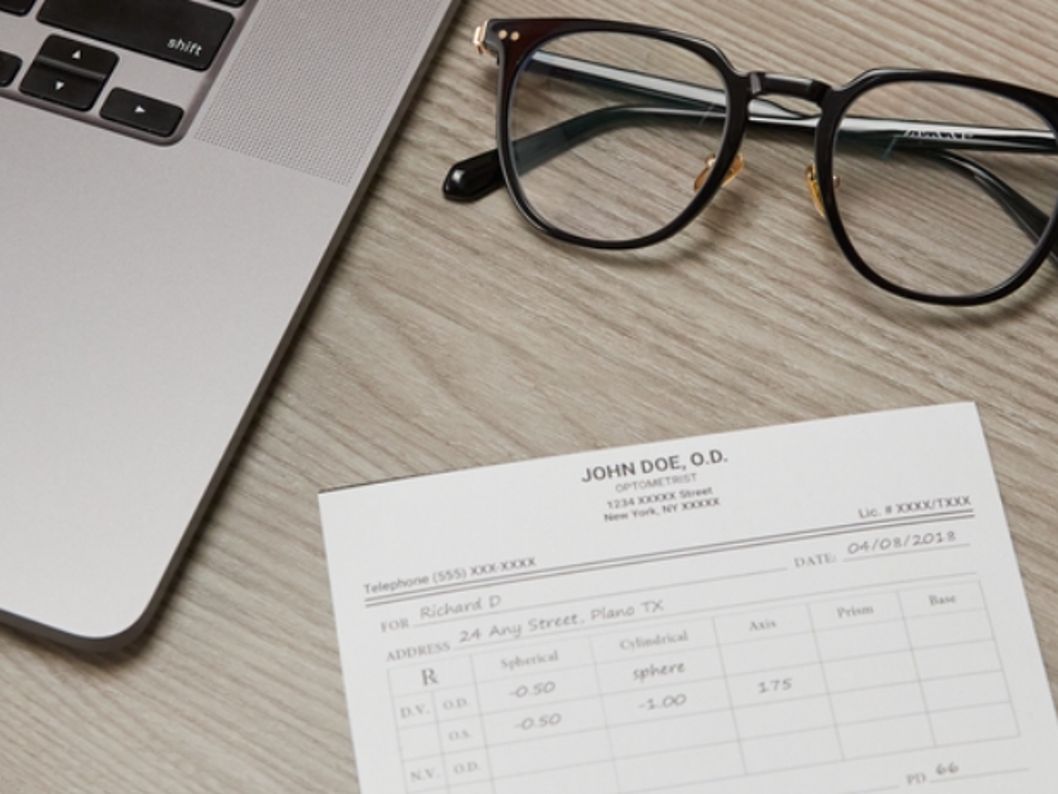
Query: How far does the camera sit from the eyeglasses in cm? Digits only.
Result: 52.2
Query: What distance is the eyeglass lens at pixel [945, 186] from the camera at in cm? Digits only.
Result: 52.5
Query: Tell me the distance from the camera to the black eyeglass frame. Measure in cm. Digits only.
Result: 51.7
